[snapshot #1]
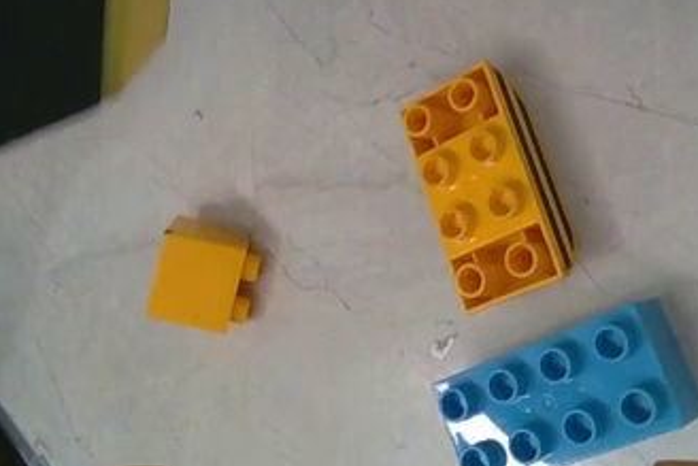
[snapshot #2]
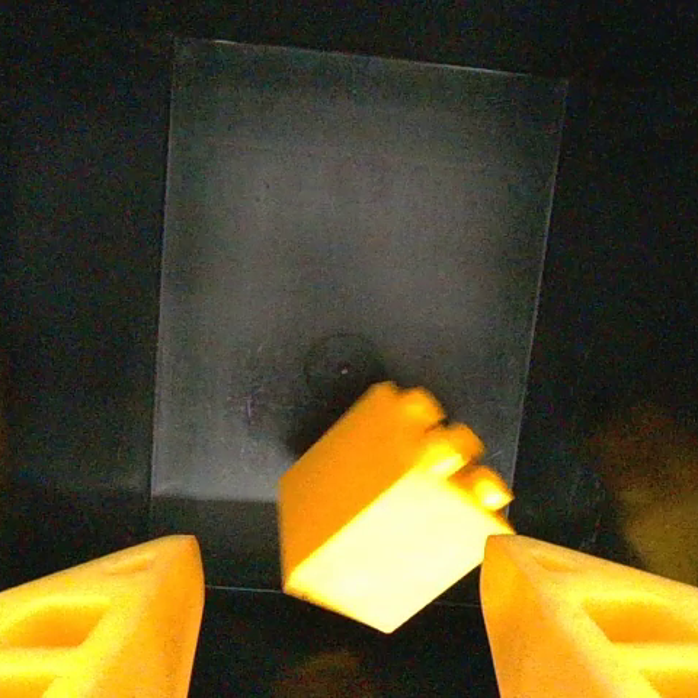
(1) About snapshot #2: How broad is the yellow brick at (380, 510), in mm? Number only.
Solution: 51
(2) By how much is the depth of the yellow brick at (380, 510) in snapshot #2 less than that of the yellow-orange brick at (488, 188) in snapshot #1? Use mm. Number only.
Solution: 114
